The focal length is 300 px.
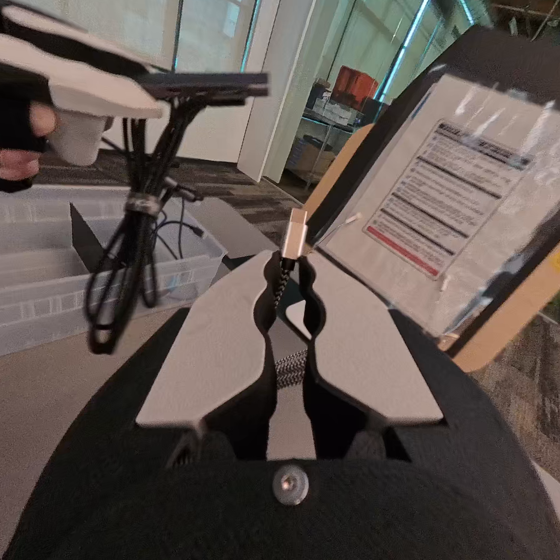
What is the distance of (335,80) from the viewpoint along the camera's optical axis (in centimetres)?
401.0

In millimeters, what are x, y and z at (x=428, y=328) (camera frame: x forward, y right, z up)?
(381, 194, -62)

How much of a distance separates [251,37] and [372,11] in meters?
2.033

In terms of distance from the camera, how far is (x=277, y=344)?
0.490 m

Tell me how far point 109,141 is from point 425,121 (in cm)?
66.2

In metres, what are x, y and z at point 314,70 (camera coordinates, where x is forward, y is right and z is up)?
(3.153, 0.378, 2.227)

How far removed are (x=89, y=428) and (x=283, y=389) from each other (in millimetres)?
381

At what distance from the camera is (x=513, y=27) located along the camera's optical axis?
14.336ft

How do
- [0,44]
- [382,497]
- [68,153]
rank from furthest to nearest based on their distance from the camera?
1. [68,153]
2. [0,44]
3. [382,497]

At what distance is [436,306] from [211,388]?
1.242 feet

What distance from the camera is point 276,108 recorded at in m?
3.160

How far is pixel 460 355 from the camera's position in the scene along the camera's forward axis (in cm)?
36.3

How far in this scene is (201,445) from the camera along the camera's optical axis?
6.0cm

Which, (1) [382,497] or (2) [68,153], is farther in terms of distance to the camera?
(2) [68,153]

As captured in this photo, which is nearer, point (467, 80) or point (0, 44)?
point (0, 44)

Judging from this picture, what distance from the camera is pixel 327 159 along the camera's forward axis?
12.437 feet

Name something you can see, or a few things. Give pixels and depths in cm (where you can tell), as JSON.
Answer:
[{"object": "hub", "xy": [207, 86], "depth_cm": 18.3}, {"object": "black sign board", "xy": [480, 186], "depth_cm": 36.2}, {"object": "clear plastic bin", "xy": [12, 264]}]

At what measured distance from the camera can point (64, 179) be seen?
6.930ft
